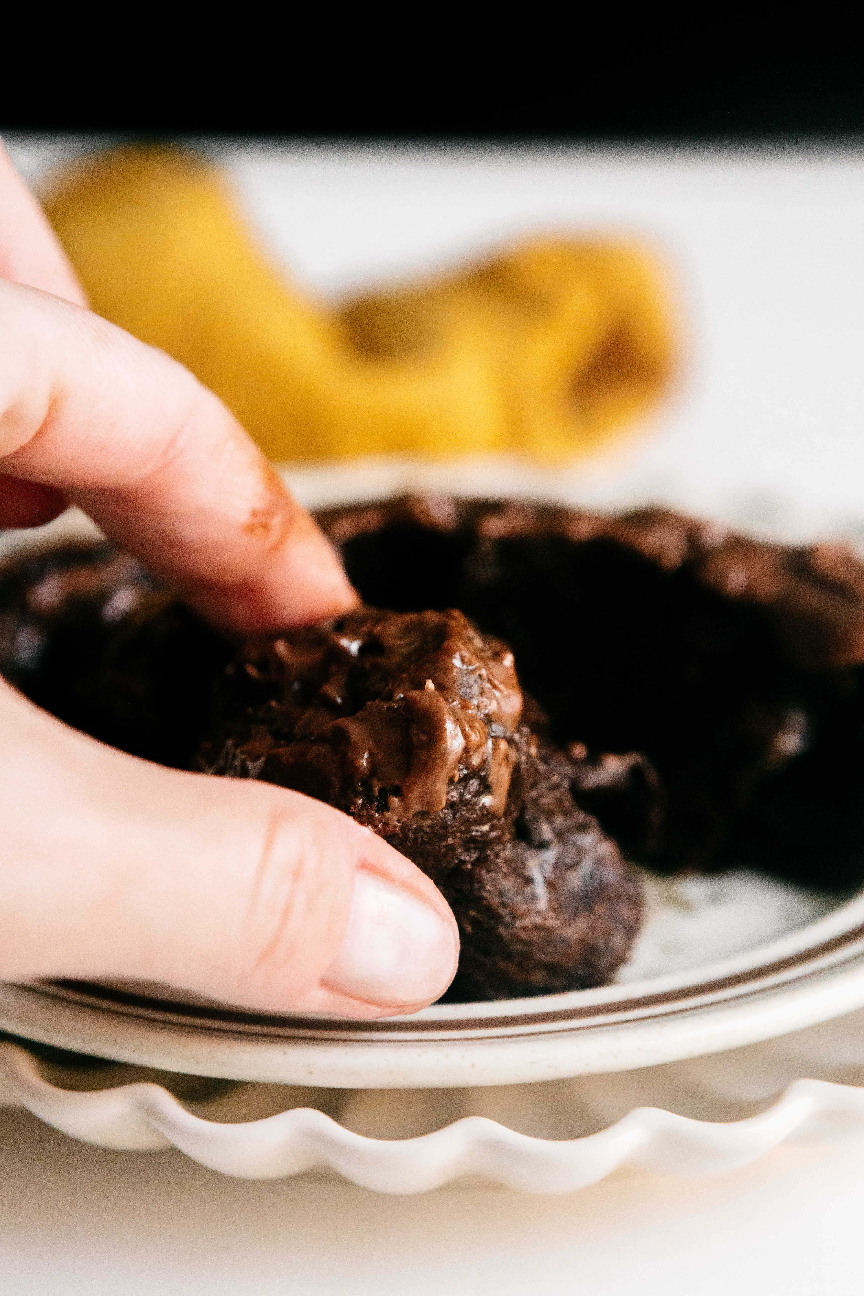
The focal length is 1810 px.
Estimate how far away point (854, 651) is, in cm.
22.8
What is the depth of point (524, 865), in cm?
20.2
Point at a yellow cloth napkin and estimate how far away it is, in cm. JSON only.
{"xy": [380, 349], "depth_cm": 39.2}
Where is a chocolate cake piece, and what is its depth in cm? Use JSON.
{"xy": [438, 787], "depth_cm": 18.5}
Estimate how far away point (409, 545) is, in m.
0.247
